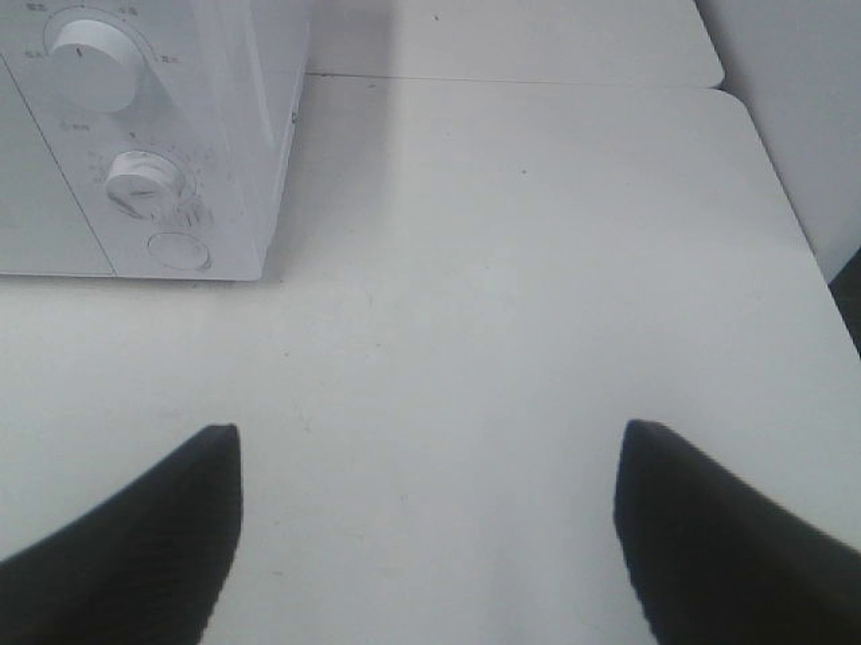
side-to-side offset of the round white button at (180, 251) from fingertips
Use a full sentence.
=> The TCP must translate sideways to align with the round white button at (180, 251), by 14.7 cm left.
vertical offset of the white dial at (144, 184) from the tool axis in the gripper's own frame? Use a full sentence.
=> To bring the jaws onto the white dial at (144, 184) vertically in the wrist view, the gripper should travel 0.2 cm up.
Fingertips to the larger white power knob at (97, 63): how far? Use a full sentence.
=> The larger white power knob at (97, 63) sits 25.6 cm from the gripper's fingertips.
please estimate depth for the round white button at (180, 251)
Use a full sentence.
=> From the viewpoint of this photo, the round white button at (180, 251) is 41.5 cm away.
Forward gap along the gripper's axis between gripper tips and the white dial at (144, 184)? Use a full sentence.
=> To be level with the white dial at (144, 184), the gripper must still advance 24.6 cm.
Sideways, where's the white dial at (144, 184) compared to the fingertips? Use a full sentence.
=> Lining my fingers up with the white dial at (144, 184) takes a sideways move of 14.1 cm left.
